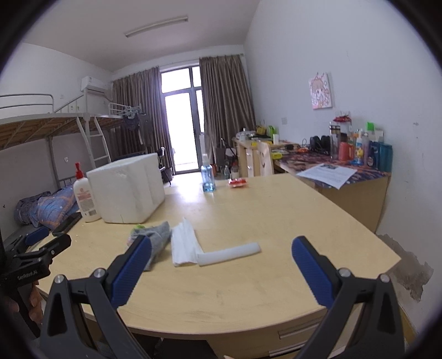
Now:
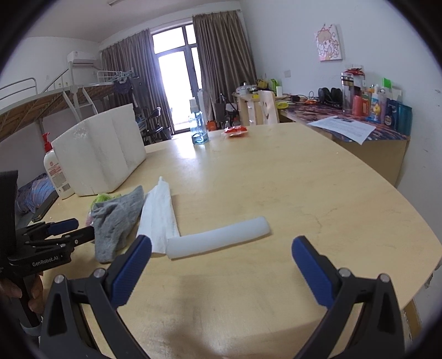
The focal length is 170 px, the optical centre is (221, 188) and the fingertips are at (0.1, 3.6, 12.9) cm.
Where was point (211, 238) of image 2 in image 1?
[226, 253]
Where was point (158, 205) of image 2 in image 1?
[186, 235]
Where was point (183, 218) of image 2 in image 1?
[203, 243]
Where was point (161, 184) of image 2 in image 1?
[186, 221]
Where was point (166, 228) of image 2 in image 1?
[195, 248]
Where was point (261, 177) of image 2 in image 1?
[257, 219]
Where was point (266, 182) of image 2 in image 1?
[261, 222]
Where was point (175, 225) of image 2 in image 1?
[200, 247]
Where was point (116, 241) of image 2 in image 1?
[152, 257]
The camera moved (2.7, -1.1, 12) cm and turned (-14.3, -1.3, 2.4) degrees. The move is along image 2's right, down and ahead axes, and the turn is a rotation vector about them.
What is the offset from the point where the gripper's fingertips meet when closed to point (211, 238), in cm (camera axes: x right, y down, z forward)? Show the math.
In image 1: (226, 253)
Lens distortion: too large to triangulate
Depth by eye ≈ 16.6 cm
Right of the camera = (x - centre x) · depth / focal length = (211 - 221) · 16.6 / 170 = -1.0 cm
Down from the camera = (y - centre y) · depth / focal length = (238 - 188) · 16.6 / 170 = 4.9 cm
From the fingertips = (right, down, depth) - fingertips = (-1.0, 4.9, 16.6) - (0.1, 3.6, 12.9) = (-1.1, 1.3, 3.7) cm
Would closing now pinch that exact spot? no
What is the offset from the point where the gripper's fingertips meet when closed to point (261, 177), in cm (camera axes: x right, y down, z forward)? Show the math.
In image 1: (257, 219)
Lens distortion: small
Without the rotation = (257, 219) rotated by (14.3, 1.3, -2.4) degrees = (261, 175)
Shift in y = 175 - 177 = -2 px, too small to triangulate
Depth by eye ≈ 26.6 cm
Right of the camera ≈ 6.4 cm
Down from the camera ≈ -1.8 cm
From the fingertips = (right, down, depth) - fingertips = (6.4, -1.8, 26.6) - (0.1, 3.6, 12.9) = (6.3, -5.4, 13.7) cm
Would closing now pinch that exact spot? no
